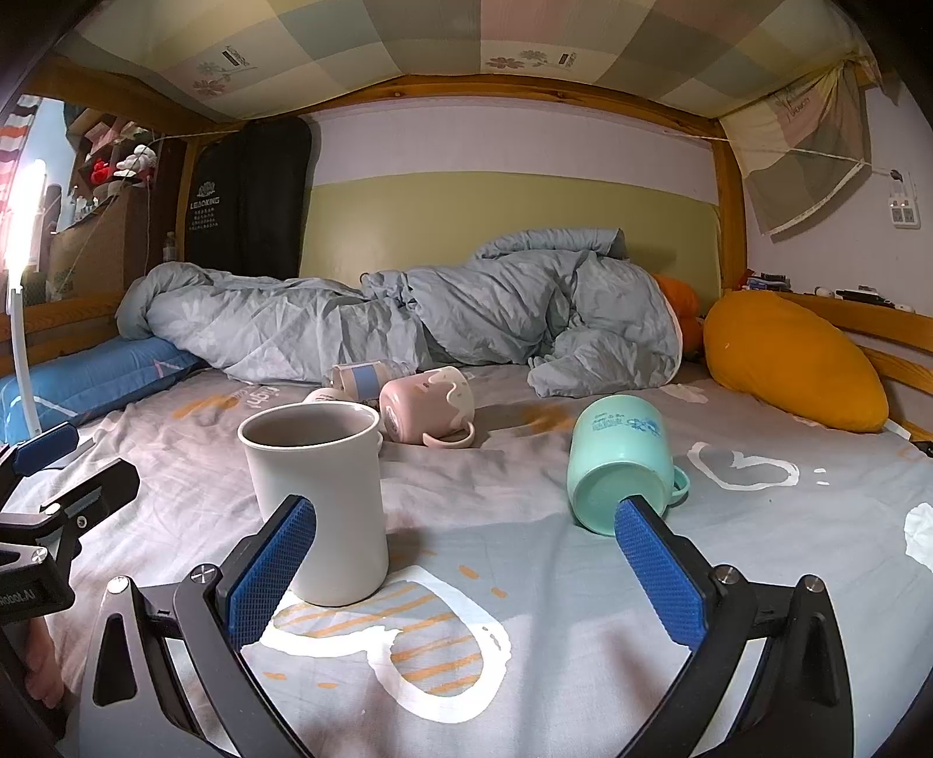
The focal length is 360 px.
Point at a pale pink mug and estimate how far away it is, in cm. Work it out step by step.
Position in the image: (429, 406)
Opposite edges: (423, 373), (432, 447)
Span in pixels = √((432 - 423)² + (447 - 373)²) = 75 px
Real span ≈ 8.7 cm
Depth = focal length · real span / span in pixels = 360 · 8.7 / 75 = 41.8 cm
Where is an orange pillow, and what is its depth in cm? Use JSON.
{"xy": [769, 348], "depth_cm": 50.3}
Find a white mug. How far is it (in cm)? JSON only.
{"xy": [315, 451], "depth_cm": 15.8}
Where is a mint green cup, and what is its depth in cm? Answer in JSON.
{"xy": [620, 453], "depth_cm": 22.3}
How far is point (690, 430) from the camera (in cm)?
41.2
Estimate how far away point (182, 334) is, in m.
0.602
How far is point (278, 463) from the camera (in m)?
0.154
